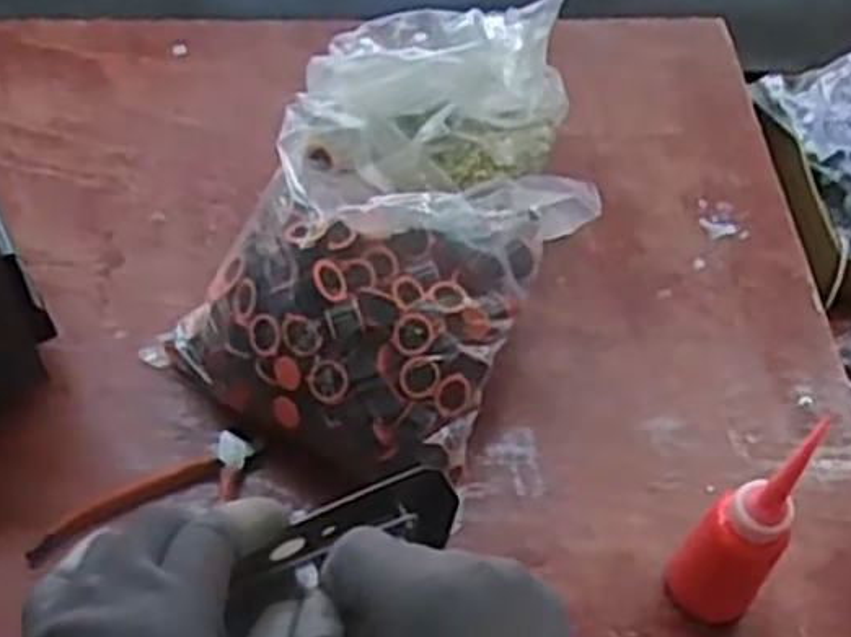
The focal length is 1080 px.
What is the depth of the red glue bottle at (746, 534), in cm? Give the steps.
Edges: (827, 418), (692, 619)
True size ≈ 12.3 cm
Apparent size = √((827 - 692)² + (619 - 418)²) = 242 px
Depth = focal length × true size / apparent size = 1080 × 12.3 / 242 = 54.9 cm
